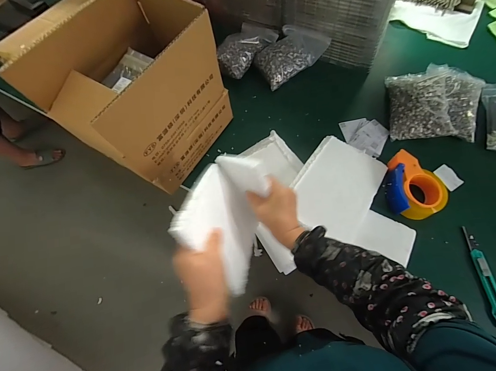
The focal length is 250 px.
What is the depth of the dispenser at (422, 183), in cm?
56.9
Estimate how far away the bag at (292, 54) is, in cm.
73.7
